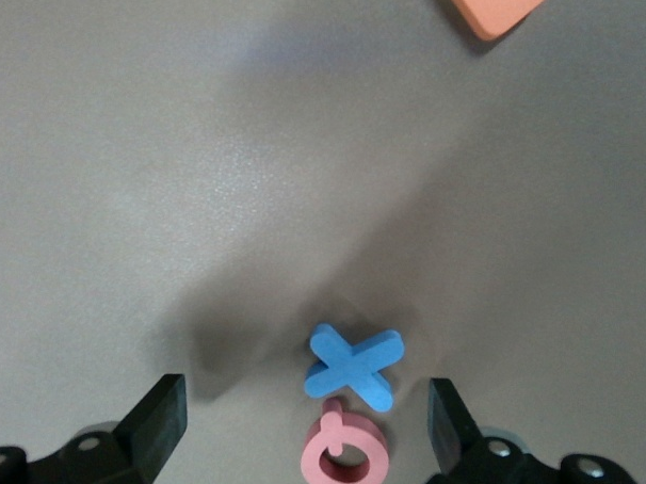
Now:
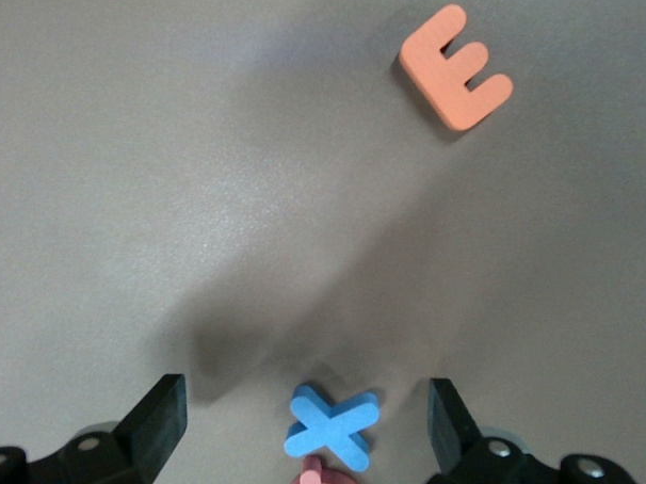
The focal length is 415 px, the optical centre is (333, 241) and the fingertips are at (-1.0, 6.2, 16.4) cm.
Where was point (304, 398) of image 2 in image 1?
[324, 334]
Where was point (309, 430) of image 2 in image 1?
[330, 369]
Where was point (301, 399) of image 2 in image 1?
[321, 336]
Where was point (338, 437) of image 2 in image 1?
[360, 376]
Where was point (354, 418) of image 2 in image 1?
[377, 355]
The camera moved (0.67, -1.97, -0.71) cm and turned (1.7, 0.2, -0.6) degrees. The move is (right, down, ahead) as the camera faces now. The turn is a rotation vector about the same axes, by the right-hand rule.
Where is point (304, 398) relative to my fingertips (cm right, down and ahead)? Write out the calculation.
Same point in image 1: (324, 334)
Lens distortion: small
Without the rotation = (324, 334) rotated by (-1.7, -0.2, 0.6) degrees = (321, 347)
Parallax in y = 347 - 398 = -51 px
Pixels from centre = 347 - 241 = 106 px
Depth = (focal length * move down - pixels from centre * move ahead) / parallax = (415 * (-1.97) - 106 * (-0.71)) / (-51) = (-817.55 - (-75.26)) / (-51) = -742.29 / (-51) = 14.6 cm
Right of the camera = (x - centre x) * depth / focal length = (304 - 333) * 14.6 / 415 = -1.0 cm
Down from the camera = (y - centre y) * depth / focal length = (398 - 241) * 14.6 / 415 = 5.5 cm
Offset = (right, down, depth) - fingertips = (-1.0, 5.5, 14.6) - (-1.0, 6.2, 16.4) = (0.0, -0.7, -1.8) cm
Would closing now pinch that exact spot? yes
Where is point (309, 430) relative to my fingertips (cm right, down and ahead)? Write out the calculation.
Same point in image 1: (330, 369)
Lens distortion: small
Without the rotation = (330, 369) rotated by (-1.7, -0.2, 0.6) degrees = (327, 383)
Parallax in y = 383 - 430 = -47 px
Pixels from centre = 383 - 241 = 142 px
Depth = (focal length * move down - pixels from centre * move ahead) / parallax = (415 * (-1.97) - 142 * (-0.71)) / (-47) = (-817.55 - (-100.82)) / (-47) = -716.73 / (-47) = 15.2 cm
Right of the camera = (x - centre x) * depth / focal length = (309 - 333) * 15.2 / 415 = -0.9 cm
Down from the camera = (y - centre y) * depth / focal length = (430 - 241) * 15.2 / 415 = 6.9 cm
Offset = (right, down, depth) - fingertips = (-0.9, 6.9, 15.2) - (-1.0, 6.2, 16.4) = (0.1, 0.7, -1.2) cm
Would closing now pinch that exact spot? yes
